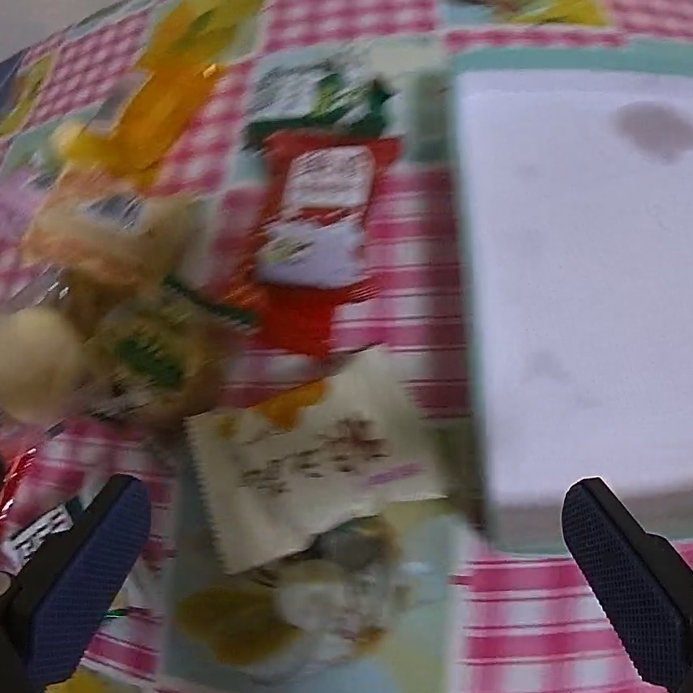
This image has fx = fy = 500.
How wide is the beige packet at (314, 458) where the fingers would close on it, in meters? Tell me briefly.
The estimated width of the beige packet at (314, 458) is 0.051 m.
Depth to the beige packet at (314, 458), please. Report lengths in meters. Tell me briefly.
Seen from the camera, the beige packet at (314, 458) lies at a depth of 0.167 m.
